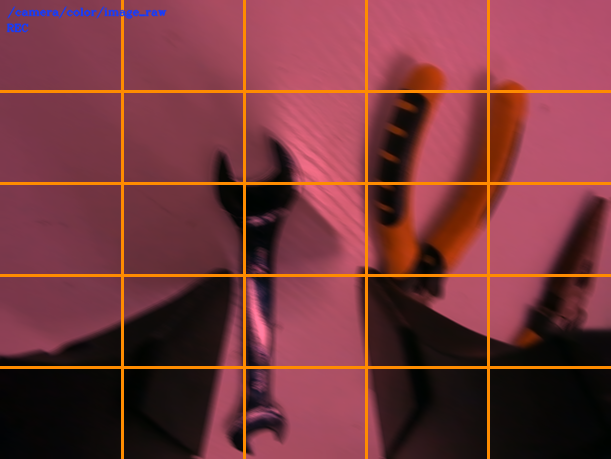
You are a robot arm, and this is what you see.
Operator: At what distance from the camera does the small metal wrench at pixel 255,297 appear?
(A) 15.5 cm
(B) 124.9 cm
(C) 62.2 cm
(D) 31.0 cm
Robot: A
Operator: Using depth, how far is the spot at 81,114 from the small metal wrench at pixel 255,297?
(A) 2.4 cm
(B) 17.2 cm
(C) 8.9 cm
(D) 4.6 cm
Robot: C
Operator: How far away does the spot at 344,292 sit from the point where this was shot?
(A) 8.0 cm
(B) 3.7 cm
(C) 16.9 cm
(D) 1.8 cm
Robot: C
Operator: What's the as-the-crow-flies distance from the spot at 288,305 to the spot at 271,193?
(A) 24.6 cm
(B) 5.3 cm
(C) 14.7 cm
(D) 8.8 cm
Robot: B
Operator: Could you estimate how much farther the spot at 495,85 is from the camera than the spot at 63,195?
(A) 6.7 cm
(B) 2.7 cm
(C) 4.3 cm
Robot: B
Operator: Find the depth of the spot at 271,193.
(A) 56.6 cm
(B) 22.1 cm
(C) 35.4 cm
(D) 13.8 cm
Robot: D
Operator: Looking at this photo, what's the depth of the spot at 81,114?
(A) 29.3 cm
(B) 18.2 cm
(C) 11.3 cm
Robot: C
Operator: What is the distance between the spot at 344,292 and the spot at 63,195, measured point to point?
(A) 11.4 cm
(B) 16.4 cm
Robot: A
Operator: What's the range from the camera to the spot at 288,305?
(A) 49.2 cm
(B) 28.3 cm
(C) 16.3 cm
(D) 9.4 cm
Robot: C
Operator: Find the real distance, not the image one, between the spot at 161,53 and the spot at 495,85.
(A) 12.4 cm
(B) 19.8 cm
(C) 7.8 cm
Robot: A
